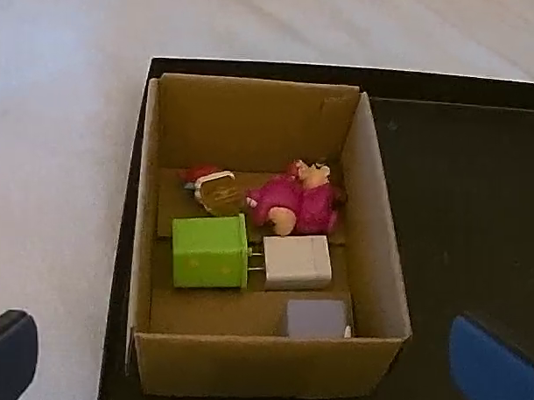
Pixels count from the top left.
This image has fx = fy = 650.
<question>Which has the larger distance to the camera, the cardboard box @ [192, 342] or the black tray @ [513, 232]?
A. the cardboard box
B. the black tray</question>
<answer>B</answer>
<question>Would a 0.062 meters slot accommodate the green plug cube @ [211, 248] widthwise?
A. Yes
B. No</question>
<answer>A</answer>
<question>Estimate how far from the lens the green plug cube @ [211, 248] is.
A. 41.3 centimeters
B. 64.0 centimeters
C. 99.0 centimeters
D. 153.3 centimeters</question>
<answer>A</answer>
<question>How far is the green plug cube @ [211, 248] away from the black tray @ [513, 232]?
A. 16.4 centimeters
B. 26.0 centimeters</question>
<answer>B</answer>
